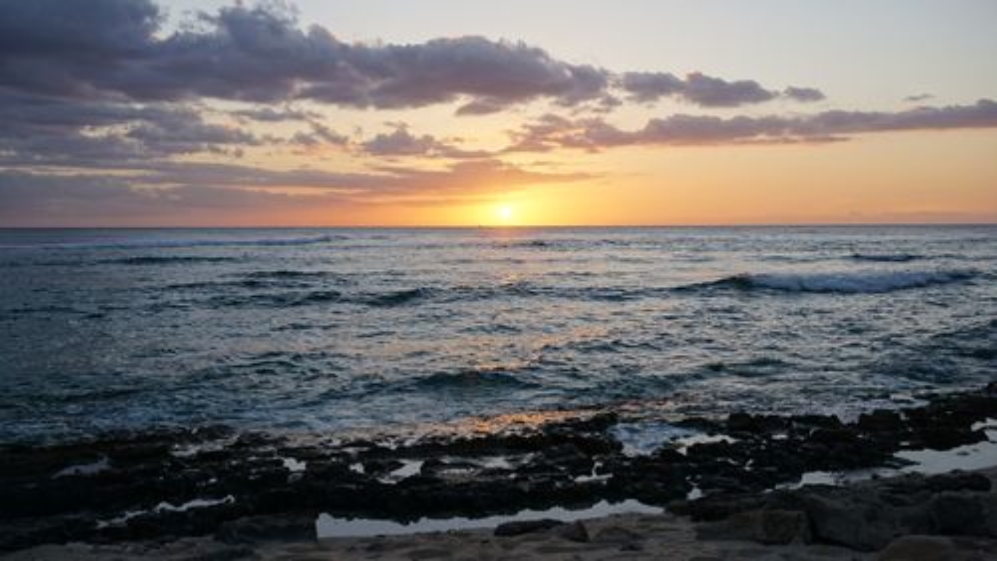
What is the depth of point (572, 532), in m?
7.590
